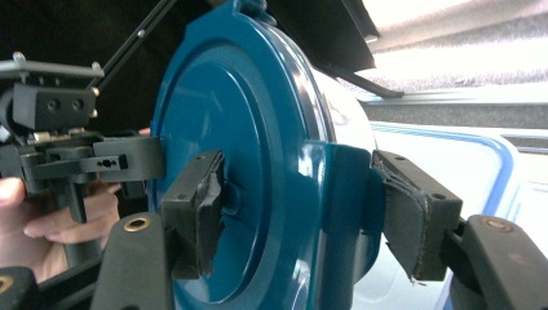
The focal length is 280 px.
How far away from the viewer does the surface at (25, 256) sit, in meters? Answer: about 0.212 m
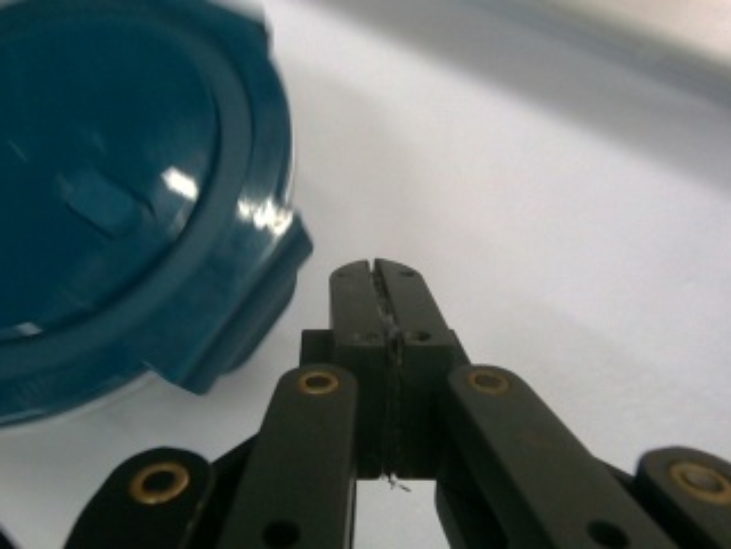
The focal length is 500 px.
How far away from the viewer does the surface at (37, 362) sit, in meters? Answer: about 0.111 m
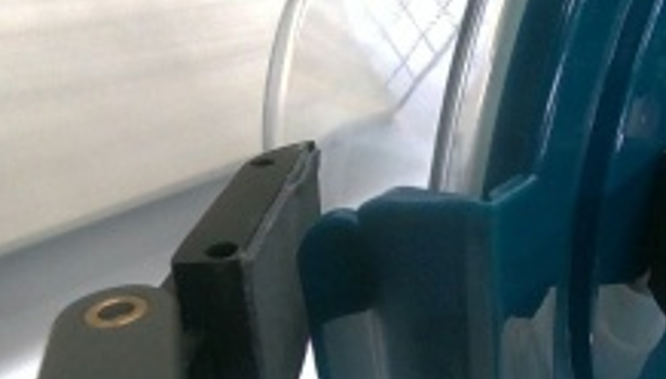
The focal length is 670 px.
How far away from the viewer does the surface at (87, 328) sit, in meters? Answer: about 0.075 m
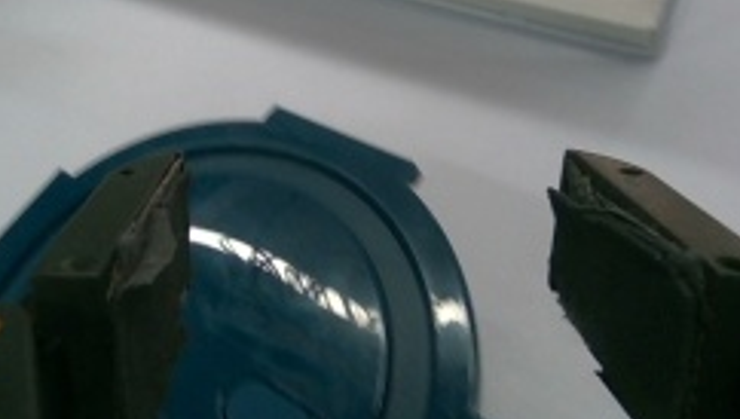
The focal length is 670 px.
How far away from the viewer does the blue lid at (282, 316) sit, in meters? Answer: about 0.166 m
